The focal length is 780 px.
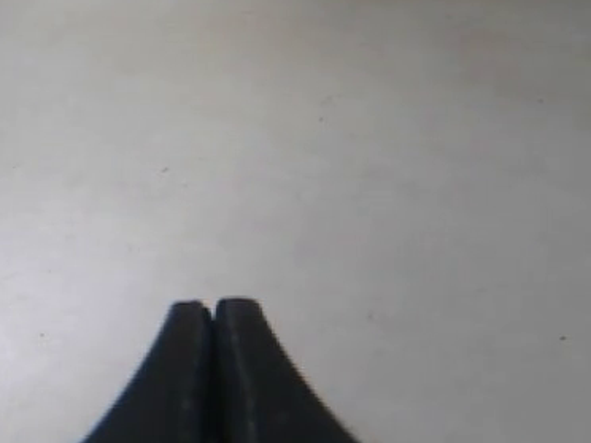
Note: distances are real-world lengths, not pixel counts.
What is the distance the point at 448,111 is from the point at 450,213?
63 millimetres

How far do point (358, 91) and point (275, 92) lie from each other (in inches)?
1.99

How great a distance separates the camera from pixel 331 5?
491 mm

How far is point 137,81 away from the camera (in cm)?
50.5

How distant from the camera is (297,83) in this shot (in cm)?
46.4

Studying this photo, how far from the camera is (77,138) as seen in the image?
19.43 inches

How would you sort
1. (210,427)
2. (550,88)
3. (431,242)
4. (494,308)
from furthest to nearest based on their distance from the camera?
(550,88)
(431,242)
(494,308)
(210,427)

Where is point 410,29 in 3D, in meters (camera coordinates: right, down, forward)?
(0.067, -0.113, 0.461)

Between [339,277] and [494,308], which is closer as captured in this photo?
[494,308]

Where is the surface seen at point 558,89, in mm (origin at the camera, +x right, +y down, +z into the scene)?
(133, -68, 412)

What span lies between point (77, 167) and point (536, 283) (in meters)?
0.275

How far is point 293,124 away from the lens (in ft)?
1.472

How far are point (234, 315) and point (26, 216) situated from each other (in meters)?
0.391

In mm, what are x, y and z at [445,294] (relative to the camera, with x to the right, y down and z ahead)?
(68, 33, 372)

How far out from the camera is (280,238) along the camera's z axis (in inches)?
16.21

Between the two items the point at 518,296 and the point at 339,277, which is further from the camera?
the point at 339,277

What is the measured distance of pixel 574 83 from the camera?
0.412 meters

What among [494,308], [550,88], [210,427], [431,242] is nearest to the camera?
[210,427]

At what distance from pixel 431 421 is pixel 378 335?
0.044m

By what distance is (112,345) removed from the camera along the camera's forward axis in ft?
1.334

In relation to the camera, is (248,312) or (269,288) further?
(269,288)

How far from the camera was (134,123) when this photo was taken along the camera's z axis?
48.6 centimetres
